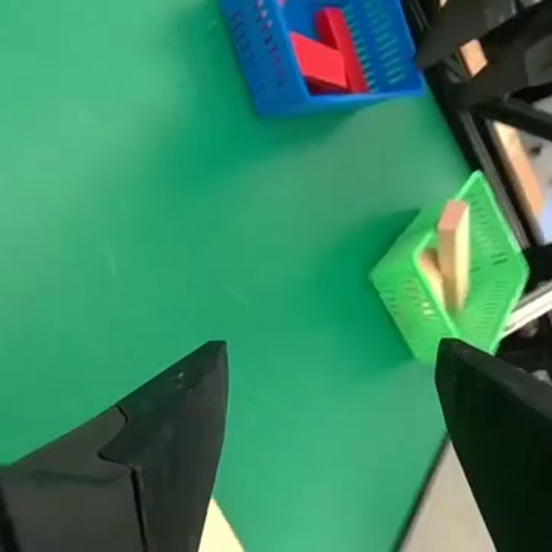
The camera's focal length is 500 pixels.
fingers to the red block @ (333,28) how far The red block @ (333,28) is 35.4 centimeters away.
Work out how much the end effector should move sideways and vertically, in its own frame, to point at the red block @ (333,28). It's 2.7 centimeters right and 10.9 centimeters up in the gripper's frame.
